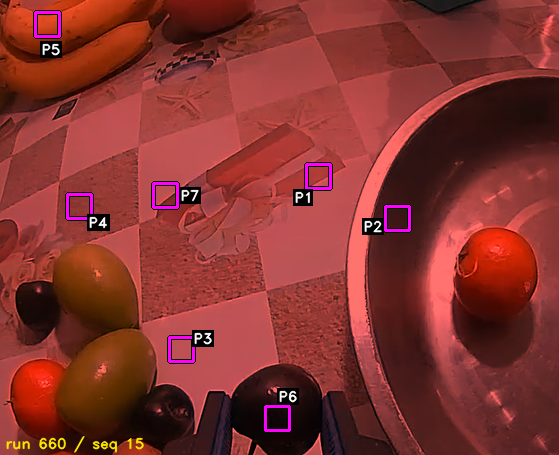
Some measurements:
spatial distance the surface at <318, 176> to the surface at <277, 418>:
143 millimeters
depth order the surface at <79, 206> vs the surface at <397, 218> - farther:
the surface at <79, 206>
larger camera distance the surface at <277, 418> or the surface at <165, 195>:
the surface at <165, 195>
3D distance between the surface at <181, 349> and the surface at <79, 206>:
132 millimeters
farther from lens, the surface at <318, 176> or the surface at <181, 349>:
the surface at <318, 176>
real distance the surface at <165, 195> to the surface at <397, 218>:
136 millimeters
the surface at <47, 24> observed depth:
311 millimeters
